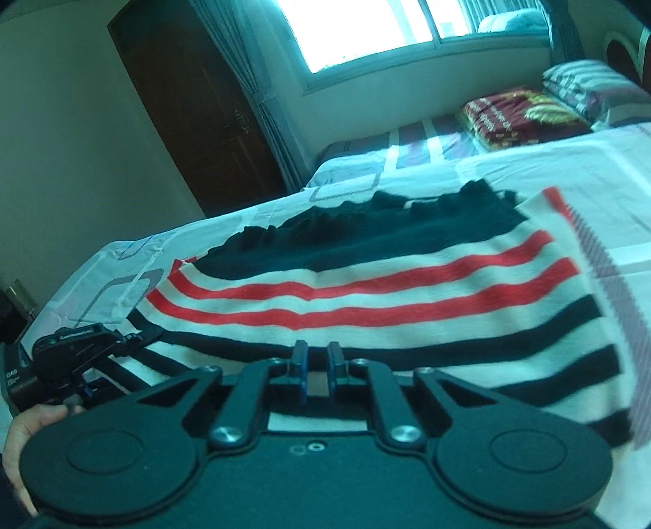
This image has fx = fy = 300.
**Do you think the folded maroon blanket at (517,118) or the brown door at (195,121) is closer to the camera?**
the folded maroon blanket

**The bed sheet at (529,171) is less than 40 cm from camera, true? (Y/N)**
Y

**Need the camera-distance difference: the surface at (192,116) minus the surface at (437,192).**
145.4 cm

**What's farther from the viewpoint: the knitted garment at (366,293) or the curtain at (252,81)?**
the curtain

**Between the surface at (261,29) and the surface at (294,302), what's closest to the camera?**
the surface at (294,302)

**What's the camera depth reading for the surface at (456,195)?**
28.0 cm

